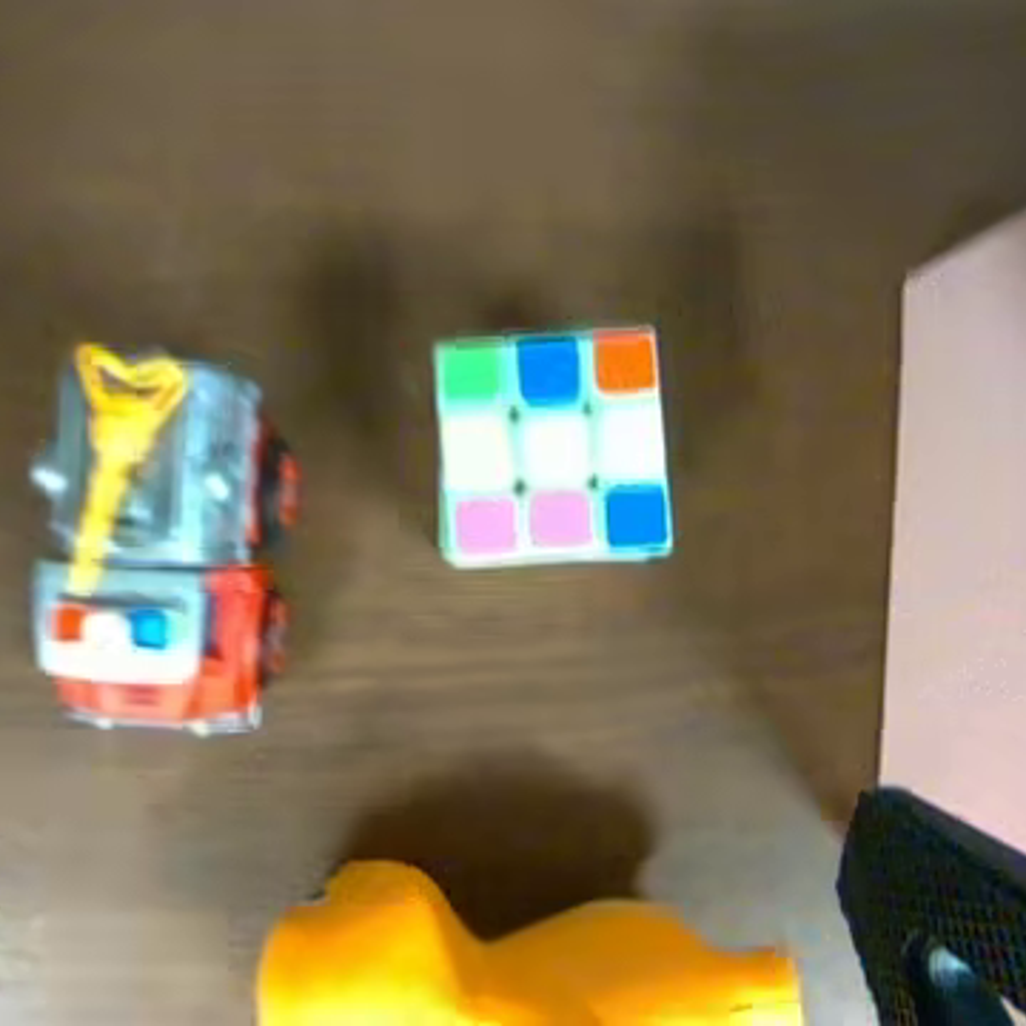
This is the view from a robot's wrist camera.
Operator: Is the pastel-faced puzzle cube @ (x=545, y=397) narrow enough for gripper fingers that max out at 140 mm?
Options: Yes | No
Robot: Yes
Operator: If the orange toy @ (x=374, y=959) marks the destination, how far should the pastel-faced puzzle cube @ (x=545, y=397) travel left/right, up/down and forward/back as the camera sees it?
Options: left 44 mm; up 146 mm; back 1 mm | right 44 mm; up 146 mm; back 1 mm | right 44 mm; down 146 mm; back 1 mm | left 44 mm; down 146 mm; back 1 mm
Robot: left 44 mm; down 146 mm; back 1 mm
